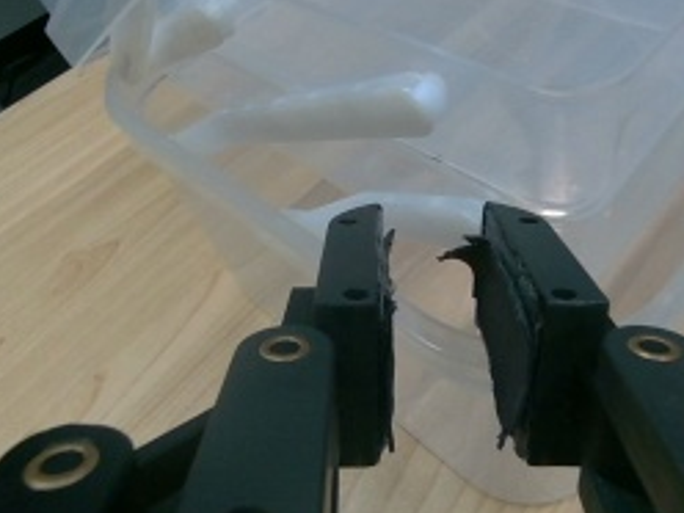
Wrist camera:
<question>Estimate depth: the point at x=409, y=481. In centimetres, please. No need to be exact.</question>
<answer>20</answer>
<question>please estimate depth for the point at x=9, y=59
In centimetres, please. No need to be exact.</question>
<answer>188</answer>
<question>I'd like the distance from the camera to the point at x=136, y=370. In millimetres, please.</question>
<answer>253</answer>
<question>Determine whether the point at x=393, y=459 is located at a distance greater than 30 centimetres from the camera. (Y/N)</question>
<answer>N</answer>
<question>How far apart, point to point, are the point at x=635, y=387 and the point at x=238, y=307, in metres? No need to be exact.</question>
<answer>0.21</answer>
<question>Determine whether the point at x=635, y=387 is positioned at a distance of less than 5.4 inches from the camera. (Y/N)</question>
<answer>Y</answer>
